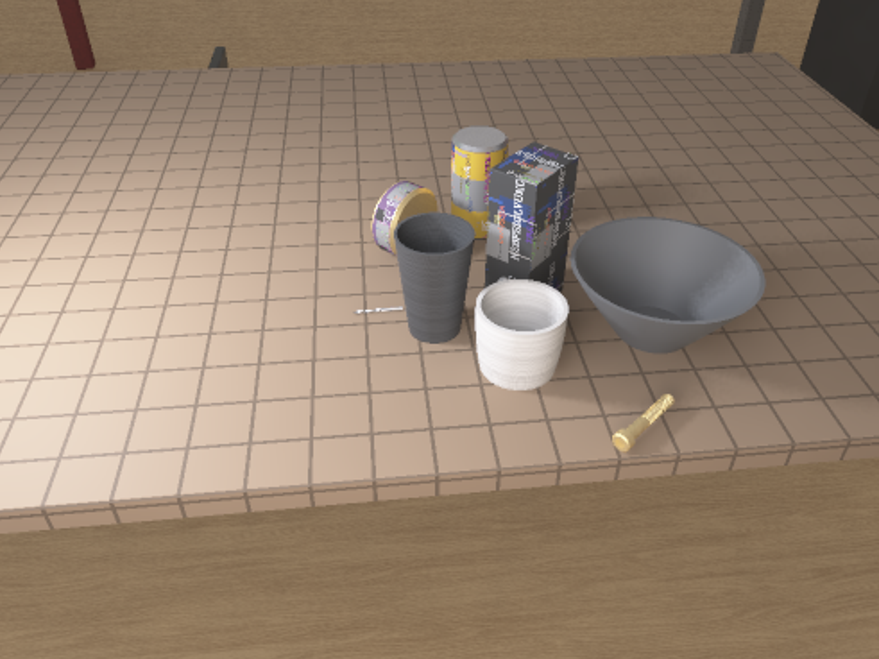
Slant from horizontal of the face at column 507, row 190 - 90 deg
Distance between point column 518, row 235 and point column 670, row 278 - 19 cm
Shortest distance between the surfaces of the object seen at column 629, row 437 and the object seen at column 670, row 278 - 5 cm
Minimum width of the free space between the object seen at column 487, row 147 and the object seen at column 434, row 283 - 13 cm
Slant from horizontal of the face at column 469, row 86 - 0 deg
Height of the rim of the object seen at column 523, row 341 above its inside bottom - 7 cm
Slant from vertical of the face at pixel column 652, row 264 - 35 deg
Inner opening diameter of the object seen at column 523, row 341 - 8 cm
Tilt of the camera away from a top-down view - 51 deg
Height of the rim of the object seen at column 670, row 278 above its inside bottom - 8 cm
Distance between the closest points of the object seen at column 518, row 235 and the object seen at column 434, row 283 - 3 cm
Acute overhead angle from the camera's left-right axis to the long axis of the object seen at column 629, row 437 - 45 deg
